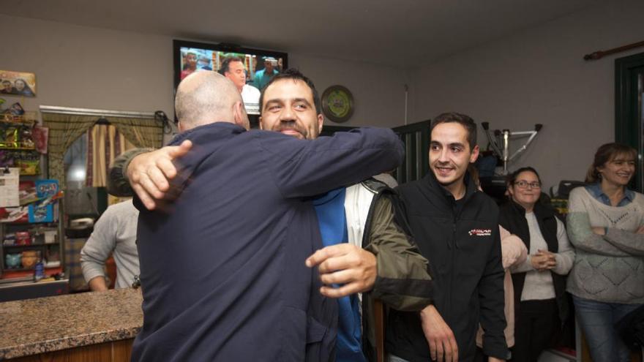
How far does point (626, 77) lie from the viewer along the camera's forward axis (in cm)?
361

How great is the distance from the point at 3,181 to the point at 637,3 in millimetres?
6099

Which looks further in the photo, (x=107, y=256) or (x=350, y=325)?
(x=107, y=256)

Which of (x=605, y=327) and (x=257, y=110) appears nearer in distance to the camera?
(x=605, y=327)

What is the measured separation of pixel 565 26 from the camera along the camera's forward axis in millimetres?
4121

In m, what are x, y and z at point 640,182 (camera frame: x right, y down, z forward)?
(2.85, 0.01, 3.50)

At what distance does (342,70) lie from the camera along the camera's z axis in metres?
5.72

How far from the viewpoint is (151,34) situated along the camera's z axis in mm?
4590

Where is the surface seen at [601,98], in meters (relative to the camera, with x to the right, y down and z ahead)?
(2.73, -0.81, 3.82)

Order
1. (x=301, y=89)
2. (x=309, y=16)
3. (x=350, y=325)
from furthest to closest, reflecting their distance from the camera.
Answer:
(x=309, y=16), (x=301, y=89), (x=350, y=325)

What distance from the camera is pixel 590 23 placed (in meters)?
3.90

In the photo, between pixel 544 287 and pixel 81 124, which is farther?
pixel 81 124

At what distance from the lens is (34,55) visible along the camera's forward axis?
4.10m

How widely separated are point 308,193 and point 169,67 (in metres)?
4.45

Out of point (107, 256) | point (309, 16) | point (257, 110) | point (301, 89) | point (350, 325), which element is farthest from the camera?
point (257, 110)

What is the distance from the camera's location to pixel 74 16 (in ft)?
13.3

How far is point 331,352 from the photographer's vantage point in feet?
3.14

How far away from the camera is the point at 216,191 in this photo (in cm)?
86

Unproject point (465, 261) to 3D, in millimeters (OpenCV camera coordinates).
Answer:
(578, 324, 1575)

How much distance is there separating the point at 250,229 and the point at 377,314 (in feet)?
2.41

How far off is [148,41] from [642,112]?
5.14 meters

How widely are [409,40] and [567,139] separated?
2.14 meters

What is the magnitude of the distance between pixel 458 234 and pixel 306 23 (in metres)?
3.41
